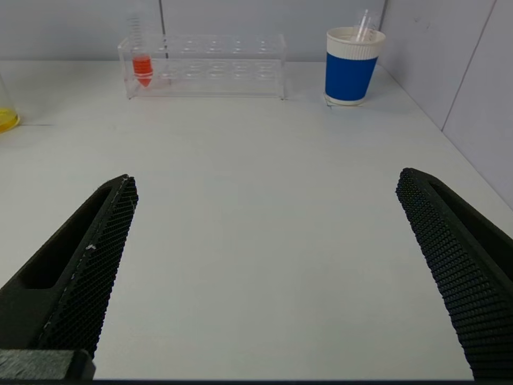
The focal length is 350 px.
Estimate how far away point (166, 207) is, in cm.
32.9
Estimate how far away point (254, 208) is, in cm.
33.0
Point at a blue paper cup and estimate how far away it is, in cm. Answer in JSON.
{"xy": [352, 55], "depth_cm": 45.1}
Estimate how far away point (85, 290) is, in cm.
8.6
